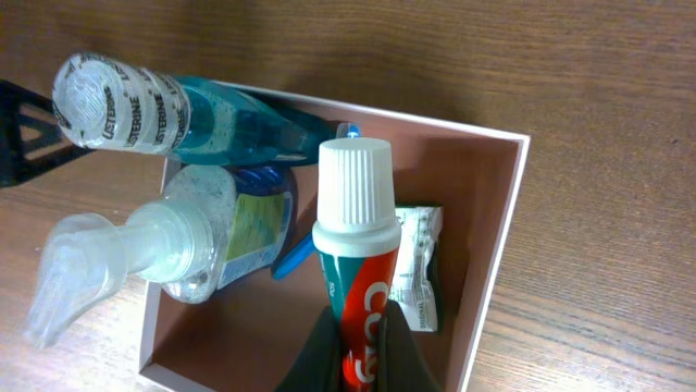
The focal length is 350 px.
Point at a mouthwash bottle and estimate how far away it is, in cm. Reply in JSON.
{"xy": [126, 108], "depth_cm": 11.9}
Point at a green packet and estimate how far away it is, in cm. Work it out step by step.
Position in the image: (417, 290)
Opposite edges: (415, 206), (415, 330)
Apparent size = 330 − 206 = 124 px
True size ≈ 8.2 cm
Depth = focal length × true size ÷ apparent size = 350 × 8.2 ÷ 124 = 23.1 cm
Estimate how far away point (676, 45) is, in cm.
21.8
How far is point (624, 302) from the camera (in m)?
0.230
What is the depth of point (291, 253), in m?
0.276
